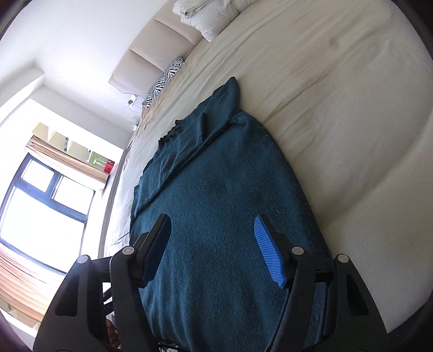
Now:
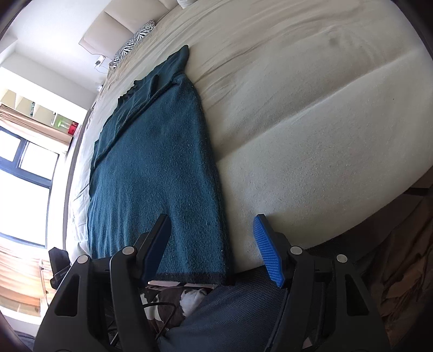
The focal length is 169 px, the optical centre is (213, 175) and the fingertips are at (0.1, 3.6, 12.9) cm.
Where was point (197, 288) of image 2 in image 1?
out of view
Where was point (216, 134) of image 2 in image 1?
[315, 196]
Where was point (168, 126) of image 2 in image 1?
[238, 181]
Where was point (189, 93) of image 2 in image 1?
[261, 137]
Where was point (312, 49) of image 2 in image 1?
[390, 74]
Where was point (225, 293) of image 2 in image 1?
out of view
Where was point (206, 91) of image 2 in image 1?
[283, 134]
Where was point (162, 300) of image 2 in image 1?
out of view
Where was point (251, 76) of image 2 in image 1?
[338, 114]
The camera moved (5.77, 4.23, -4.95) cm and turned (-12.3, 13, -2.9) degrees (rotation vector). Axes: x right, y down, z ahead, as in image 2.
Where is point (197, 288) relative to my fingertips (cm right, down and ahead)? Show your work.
Match in image 1: out of view, so can't triangulate
Depth by eye: about 22.0 cm
Right of the camera: about -2.6 cm
Down from the camera: about 17.7 cm
From the fingertips = (right, down, depth) - fingertips = (-2.6, 17.7, 22.0) - (0.1, 3.6, 12.9) = (-2.7, 14.1, 9.1) cm
Between the fingers? no
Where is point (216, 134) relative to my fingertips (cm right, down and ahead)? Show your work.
Match in image 1: (315, 196)
Lens distortion: too large to triangulate
Depth by eye: about 20.4 cm
Right of the camera = (x - centre x) * depth / focal length = (216 - 213) * 20.4 / 169 = 0.4 cm
Down from the camera = (y - centre y) * depth / focal length = (134 - 175) * 20.4 / 169 = -4.9 cm
From the fingertips = (right, down, depth) - fingertips = (0.4, -4.9, 20.4) - (0.1, 3.6, 12.9) = (0.3, -8.5, 7.5) cm
Between the fingers? no
